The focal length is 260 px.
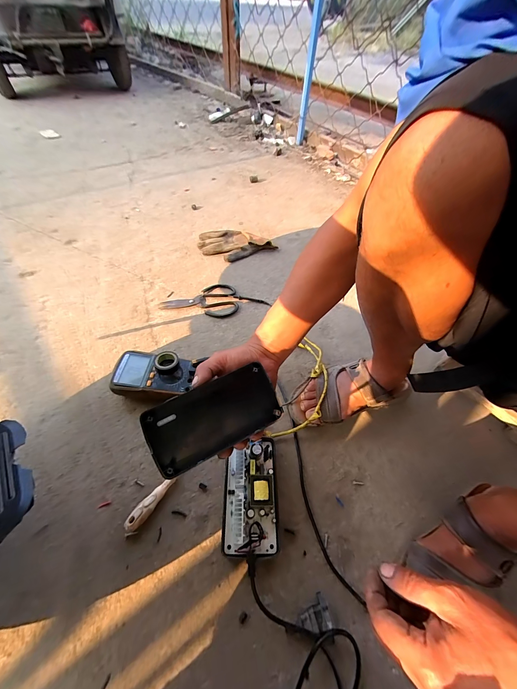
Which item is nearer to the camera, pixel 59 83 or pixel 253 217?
pixel 253 217

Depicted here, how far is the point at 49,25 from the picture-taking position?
2.571ft

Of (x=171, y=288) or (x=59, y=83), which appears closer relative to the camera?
(x=171, y=288)

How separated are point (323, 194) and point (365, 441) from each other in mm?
1044

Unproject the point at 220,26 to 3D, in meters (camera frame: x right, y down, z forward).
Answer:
(-0.234, -1.953, 1.599)

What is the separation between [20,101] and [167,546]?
1664mm

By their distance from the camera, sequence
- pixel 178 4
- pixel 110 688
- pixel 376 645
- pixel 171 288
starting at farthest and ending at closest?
pixel 178 4 > pixel 171 288 > pixel 376 645 > pixel 110 688

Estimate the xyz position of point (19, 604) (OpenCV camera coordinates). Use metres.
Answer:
(-0.317, 0.343, 0.346)

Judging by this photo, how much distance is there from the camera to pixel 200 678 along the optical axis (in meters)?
0.327

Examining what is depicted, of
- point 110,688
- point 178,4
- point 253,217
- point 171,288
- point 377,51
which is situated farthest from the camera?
point 178,4

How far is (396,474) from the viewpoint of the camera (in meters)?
0.485

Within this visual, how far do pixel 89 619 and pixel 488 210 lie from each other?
1.960ft

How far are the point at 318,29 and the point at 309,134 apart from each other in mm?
359

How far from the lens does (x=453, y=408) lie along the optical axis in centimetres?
56.2

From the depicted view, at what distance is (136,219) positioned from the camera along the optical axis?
35.58 inches

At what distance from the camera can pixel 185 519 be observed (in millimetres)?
421

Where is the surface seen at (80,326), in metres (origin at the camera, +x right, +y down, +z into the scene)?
(-0.427, -0.044, 0.625)

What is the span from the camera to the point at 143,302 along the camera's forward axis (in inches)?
27.44

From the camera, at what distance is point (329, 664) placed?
342 millimetres

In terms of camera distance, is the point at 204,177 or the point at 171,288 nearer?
the point at 171,288

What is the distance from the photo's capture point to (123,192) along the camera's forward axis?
98.8 centimetres

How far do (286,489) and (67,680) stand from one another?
34.4 cm

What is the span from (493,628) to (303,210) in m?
1.130
